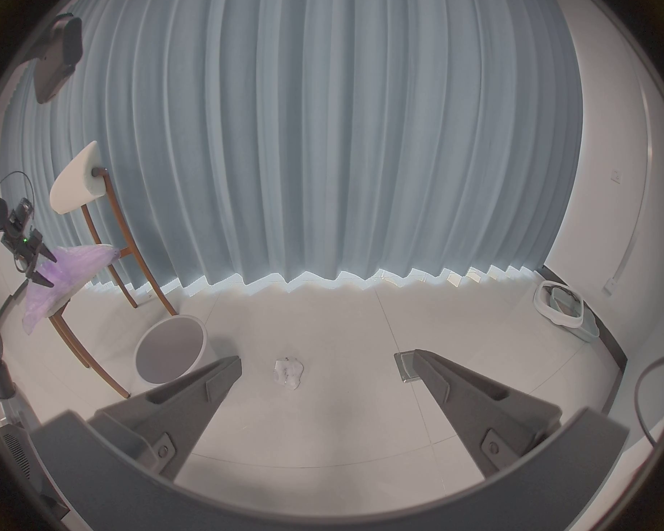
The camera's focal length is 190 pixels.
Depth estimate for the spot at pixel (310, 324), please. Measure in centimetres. 73.9cm
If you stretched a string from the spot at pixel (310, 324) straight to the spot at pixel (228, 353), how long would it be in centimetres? 34.1cm
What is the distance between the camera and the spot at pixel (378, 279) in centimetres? 98.5cm
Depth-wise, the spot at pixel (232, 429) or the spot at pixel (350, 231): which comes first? The spot at pixel (232, 429)
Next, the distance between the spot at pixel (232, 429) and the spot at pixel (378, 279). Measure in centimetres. 89.3cm
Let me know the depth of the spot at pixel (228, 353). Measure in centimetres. 59.8cm
